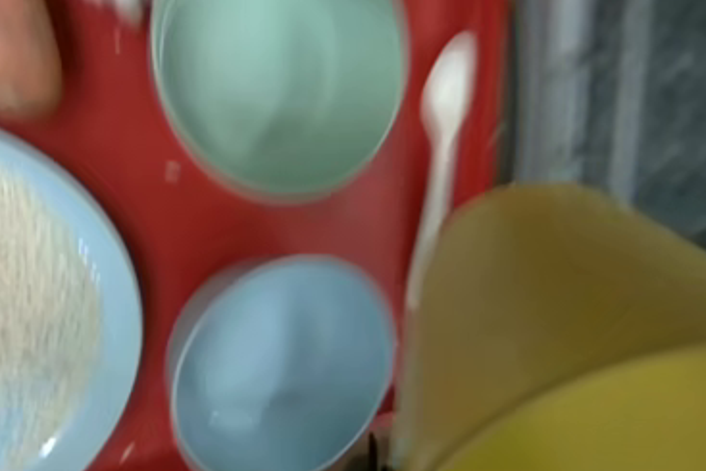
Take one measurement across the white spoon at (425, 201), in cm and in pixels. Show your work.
Real span ≈ 15.4 cm
Opposite edges: (406, 301), (459, 35)
Span in pixels = √((459 − 406)² + (301 − 35)²) = 271 px
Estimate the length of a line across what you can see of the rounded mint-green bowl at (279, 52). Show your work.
Real span ≈ 11.5 cm
Opposite edges: (152, 58), (406, 58)
Span in pixels = 406 − 152 = 254 px
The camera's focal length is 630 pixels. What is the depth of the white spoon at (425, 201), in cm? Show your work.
Distance = focal length × real span ÷ span in pixels = 630 × 15.4 ÷ 271 = 35.8 cm
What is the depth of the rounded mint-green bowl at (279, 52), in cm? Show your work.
Distance = focal length × real span ÷ span in pixels = 630 × 11.5 ÷ 254 = 28.5 cm
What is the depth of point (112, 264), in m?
0.26
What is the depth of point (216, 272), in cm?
30.1
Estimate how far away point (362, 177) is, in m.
0.33
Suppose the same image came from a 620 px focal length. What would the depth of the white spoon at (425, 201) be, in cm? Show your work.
Distance = focal length × real span ÷ span in pixels = 620 × 15.4 ÷ 271 = 35.2 cm
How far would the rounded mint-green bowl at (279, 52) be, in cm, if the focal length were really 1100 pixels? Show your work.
Distance = focal length × real span ÷ span in pixels = 1100 × 11.5 ÷ 254 = 49.8 cm
